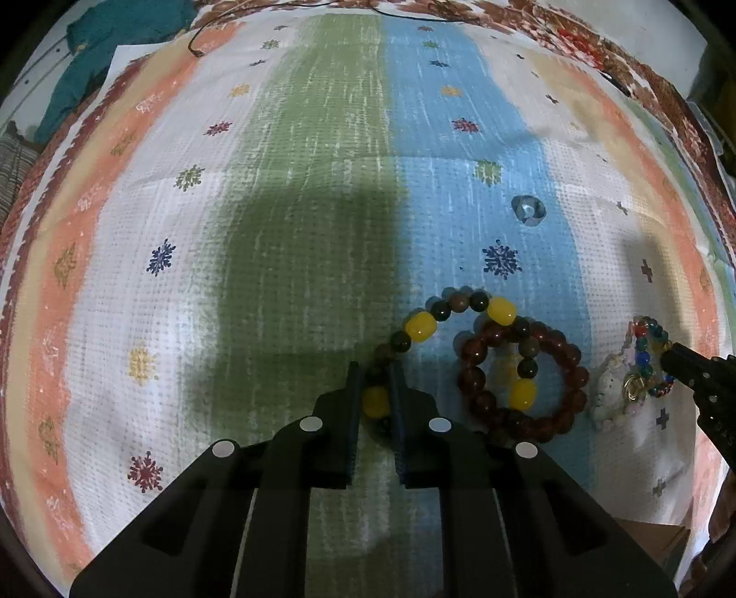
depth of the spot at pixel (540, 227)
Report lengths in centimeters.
14.6 cm.

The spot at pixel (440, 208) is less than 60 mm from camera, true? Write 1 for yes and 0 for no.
0

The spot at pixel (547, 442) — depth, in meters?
0.112 m.

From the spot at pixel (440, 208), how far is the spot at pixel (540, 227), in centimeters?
6.6 cm.

